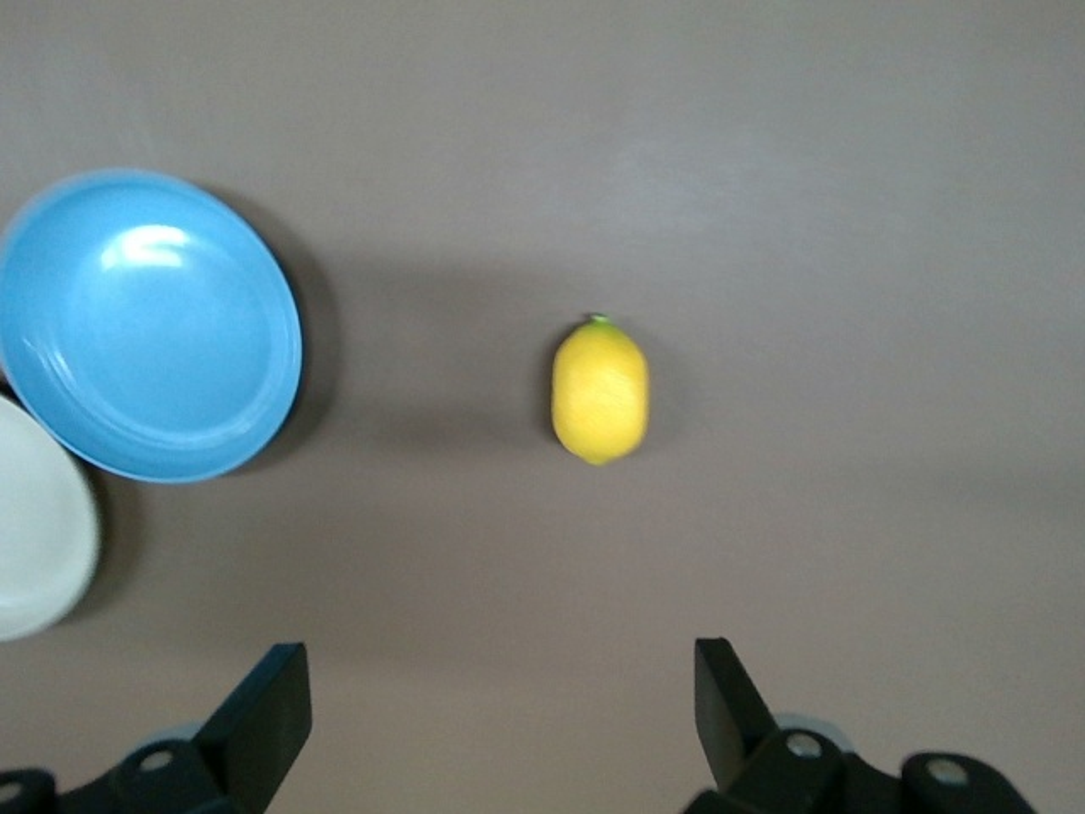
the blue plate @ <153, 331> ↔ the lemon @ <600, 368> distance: 29.6 centimetres.
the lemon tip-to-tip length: 9.1 centimetres.
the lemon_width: 5.6 centimetres.
